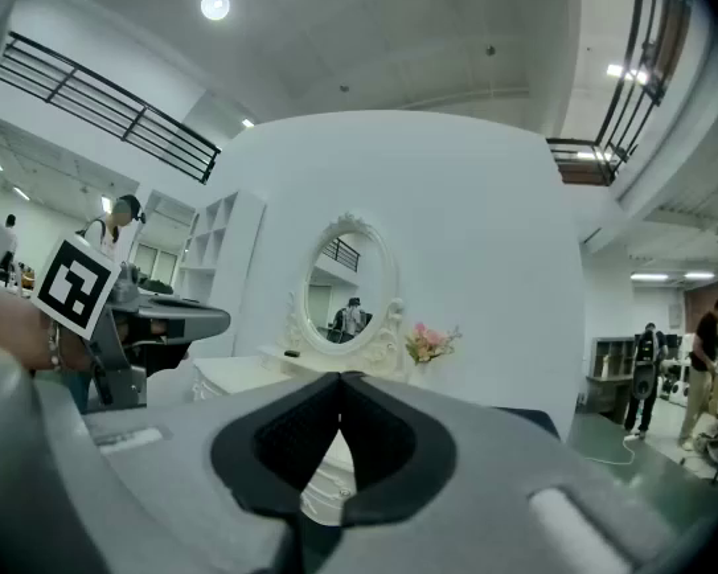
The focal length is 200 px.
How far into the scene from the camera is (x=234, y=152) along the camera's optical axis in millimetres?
2297

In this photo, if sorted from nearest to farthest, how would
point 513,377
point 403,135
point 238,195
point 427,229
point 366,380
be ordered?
point 366,380 → point 513,377 → point 427,229 → point 403,135 → point 238,195

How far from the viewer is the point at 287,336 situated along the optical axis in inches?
41.03

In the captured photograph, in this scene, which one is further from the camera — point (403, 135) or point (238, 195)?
point (238, 195)

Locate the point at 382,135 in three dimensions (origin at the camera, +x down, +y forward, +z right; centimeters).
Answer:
(-99.4, 111.1, 17.7)

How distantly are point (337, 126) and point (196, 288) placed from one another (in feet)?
5.900

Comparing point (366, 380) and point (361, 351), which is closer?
point (366, 380)

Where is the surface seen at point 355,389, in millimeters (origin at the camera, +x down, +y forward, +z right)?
(51, 94, -1)

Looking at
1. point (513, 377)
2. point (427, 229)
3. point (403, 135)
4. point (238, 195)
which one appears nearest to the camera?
point (513, 377)

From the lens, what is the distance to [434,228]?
0.861 meters

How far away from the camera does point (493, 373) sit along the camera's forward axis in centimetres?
65.1

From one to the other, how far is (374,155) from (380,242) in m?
0.639

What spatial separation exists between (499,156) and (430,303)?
2.685 ft

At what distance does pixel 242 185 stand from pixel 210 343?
165.5cm

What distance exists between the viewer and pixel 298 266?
1158 mm

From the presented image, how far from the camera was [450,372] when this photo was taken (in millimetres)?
717

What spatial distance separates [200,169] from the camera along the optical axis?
2603 millimetres

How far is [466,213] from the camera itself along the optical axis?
811mm

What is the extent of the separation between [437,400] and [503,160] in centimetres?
117.1

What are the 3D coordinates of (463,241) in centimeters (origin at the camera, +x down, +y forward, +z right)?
(-18.7, 79.6, 44.9)

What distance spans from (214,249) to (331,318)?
1103 millimetres

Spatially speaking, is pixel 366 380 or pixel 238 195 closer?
pixel 366 380

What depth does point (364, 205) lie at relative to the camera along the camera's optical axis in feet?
3.440
